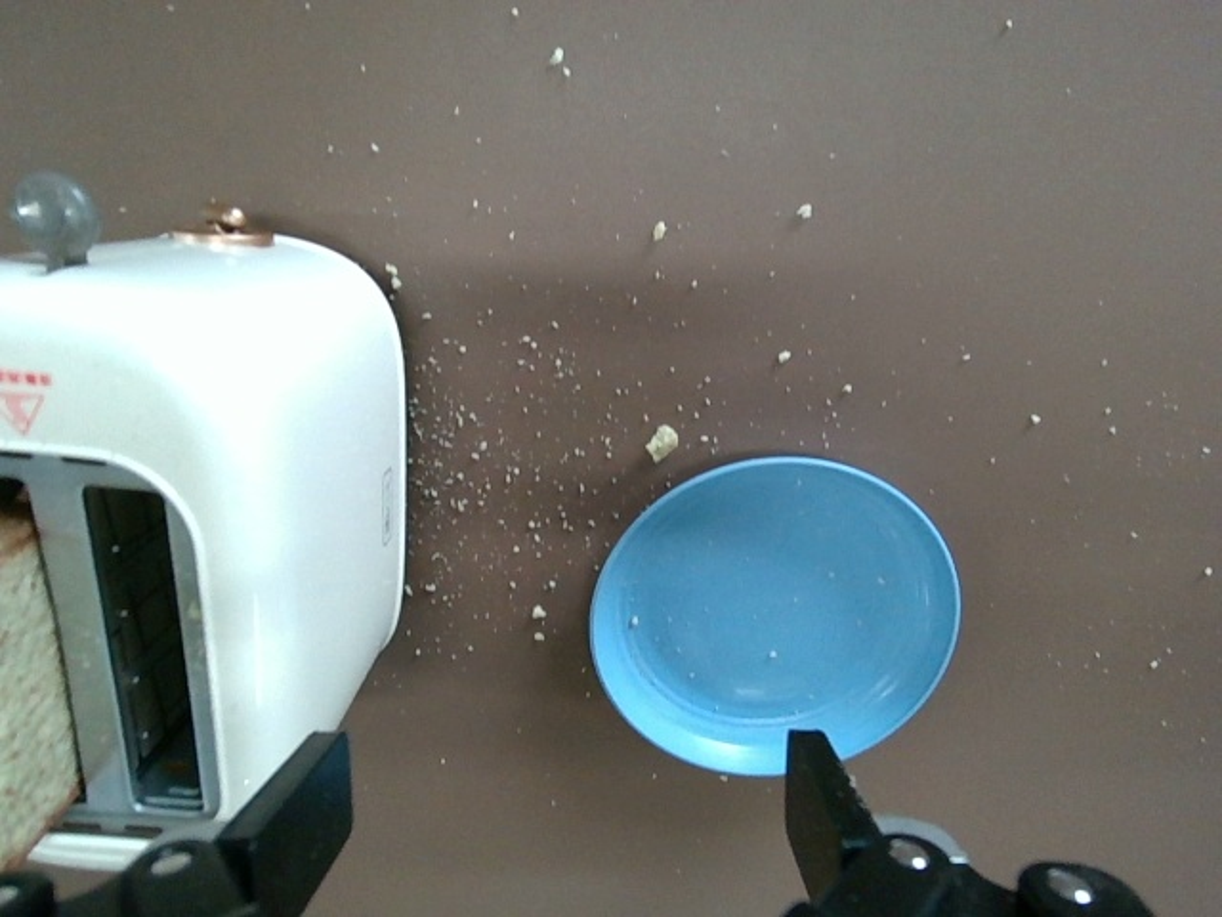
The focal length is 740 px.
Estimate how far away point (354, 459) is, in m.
0.300
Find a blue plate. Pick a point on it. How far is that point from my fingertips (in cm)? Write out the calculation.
Where the fingertips would meet: at (570, 746), depth ≈ 16.4 cm
Blue plate: at (778, 597), depth ≈ 41.1 cm
Ahead = object depth - fingertip depth = 41.1 - 16.4 = 24.7 cm
Right of the fingertips ≈ 10.0 cm
Down from the fingertips ≈ 1.0 cm
Straight-line distance = √(ahead² + right² + down²) = √(24.7² + 10.0² + 1.0²) = 26.7 cm
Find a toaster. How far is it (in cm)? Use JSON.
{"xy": [205, 396], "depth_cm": 21.4}
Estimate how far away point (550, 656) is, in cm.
43.2
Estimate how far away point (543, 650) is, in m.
0.430
